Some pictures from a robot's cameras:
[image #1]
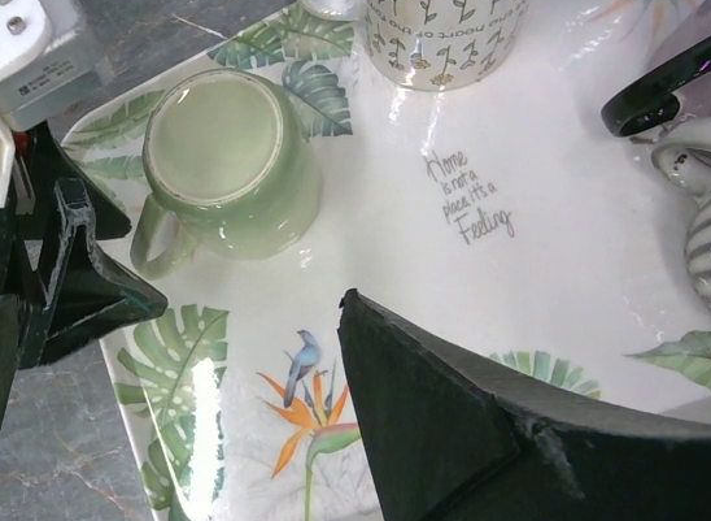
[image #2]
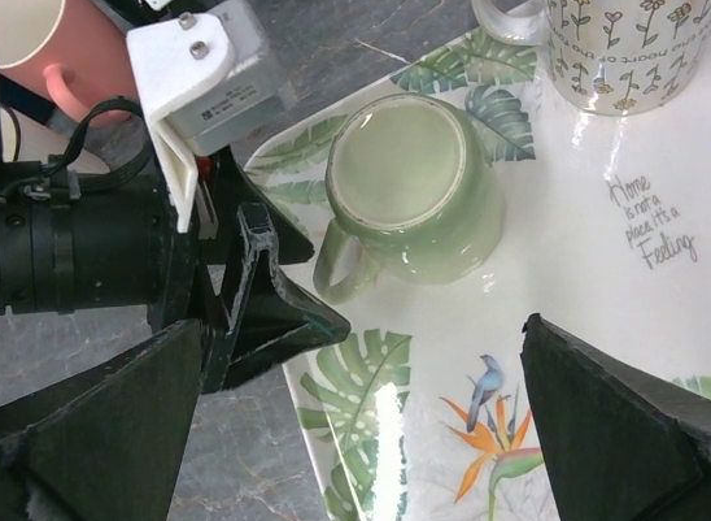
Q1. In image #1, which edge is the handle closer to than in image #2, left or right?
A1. left

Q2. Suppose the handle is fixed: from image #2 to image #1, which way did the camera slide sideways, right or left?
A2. right

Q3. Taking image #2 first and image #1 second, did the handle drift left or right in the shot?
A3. left

